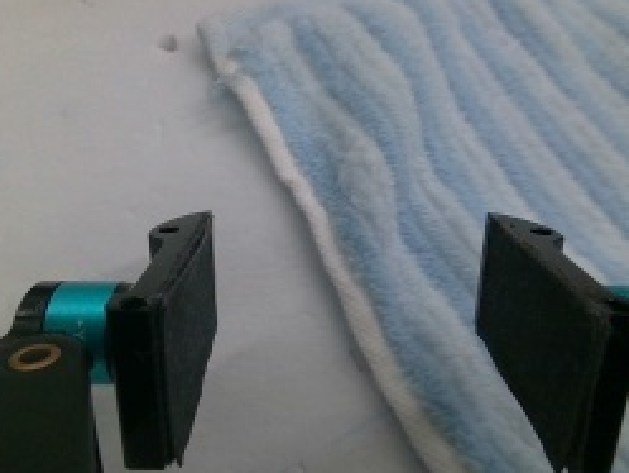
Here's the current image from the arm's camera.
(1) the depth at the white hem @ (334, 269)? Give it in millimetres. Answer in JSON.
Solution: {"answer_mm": 128}
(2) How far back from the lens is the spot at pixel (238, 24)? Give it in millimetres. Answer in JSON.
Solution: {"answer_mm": 167}
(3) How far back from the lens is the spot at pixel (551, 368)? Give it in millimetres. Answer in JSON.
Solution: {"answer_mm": 77}
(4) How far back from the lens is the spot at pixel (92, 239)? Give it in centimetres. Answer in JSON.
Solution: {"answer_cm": 12.2}
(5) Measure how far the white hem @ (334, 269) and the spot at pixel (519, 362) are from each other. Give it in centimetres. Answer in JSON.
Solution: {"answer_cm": 5.2}
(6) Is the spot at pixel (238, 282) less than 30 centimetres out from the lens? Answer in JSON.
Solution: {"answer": true}
